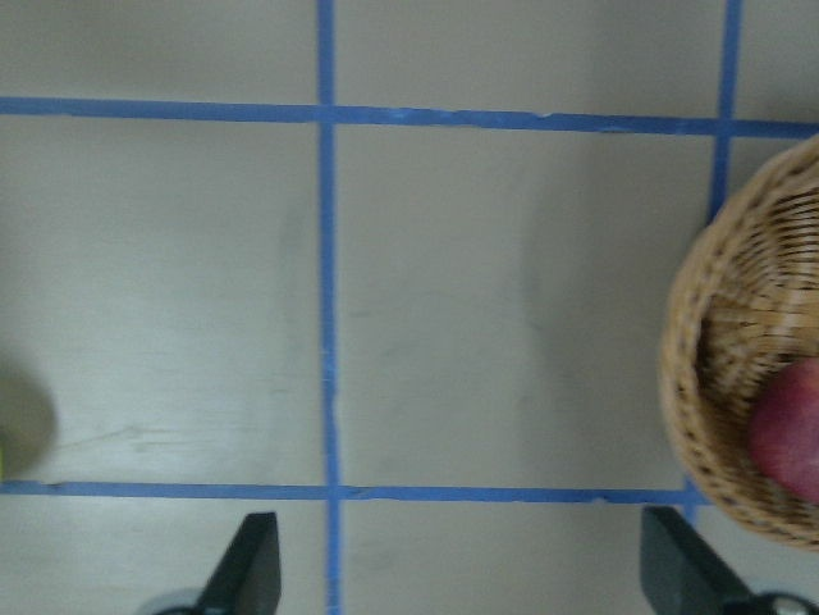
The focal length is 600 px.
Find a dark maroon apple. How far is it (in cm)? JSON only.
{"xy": [783, 429], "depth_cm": 32.3}
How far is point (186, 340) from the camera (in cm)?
36.8
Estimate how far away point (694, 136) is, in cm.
35.2
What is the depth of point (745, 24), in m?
0.341
